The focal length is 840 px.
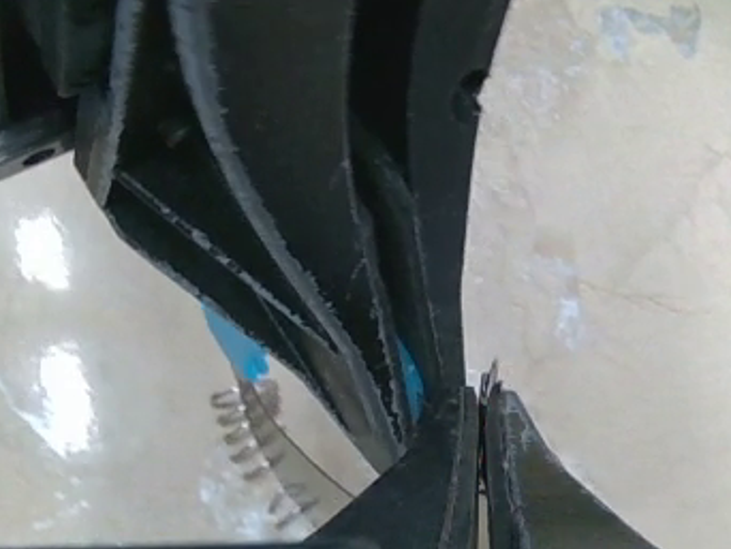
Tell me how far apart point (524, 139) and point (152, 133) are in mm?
288

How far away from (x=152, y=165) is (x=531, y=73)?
300mm

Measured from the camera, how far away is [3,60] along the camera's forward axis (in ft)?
0.450

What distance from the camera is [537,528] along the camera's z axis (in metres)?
0.082

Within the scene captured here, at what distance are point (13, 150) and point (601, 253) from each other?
288 mm

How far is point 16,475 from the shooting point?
0.354 metres

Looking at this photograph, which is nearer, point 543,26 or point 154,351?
point 154,351

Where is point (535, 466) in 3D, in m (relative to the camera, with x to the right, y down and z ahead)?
(0.021, 0.024, 0.102)

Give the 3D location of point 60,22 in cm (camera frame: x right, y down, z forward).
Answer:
(-3.5, -3.0, 10.6)

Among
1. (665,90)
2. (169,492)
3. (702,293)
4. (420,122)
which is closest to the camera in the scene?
(420,122)

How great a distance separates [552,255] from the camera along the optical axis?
385 millimetres

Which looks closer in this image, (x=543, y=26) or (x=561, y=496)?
(x=561, y=496)

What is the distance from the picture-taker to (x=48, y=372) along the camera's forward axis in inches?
14.43

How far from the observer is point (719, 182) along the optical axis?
0.399m

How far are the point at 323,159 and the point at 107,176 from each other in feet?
0.172

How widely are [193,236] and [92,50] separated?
4.7 centimetres

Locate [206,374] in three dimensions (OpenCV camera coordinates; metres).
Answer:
(-0.066, 0.043, 0.367)

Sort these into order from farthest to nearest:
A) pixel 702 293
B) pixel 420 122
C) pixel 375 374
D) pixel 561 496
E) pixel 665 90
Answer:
pixel 665 90, pixel 702 293, pixel 375 374, pixel 420 122, pixel 561 496

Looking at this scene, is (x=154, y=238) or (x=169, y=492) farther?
(x=169, y=492)

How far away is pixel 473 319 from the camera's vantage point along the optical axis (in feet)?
1.232

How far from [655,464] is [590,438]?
3.1 centimetres

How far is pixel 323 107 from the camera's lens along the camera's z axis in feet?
0.366

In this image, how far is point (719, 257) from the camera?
0.387 meters
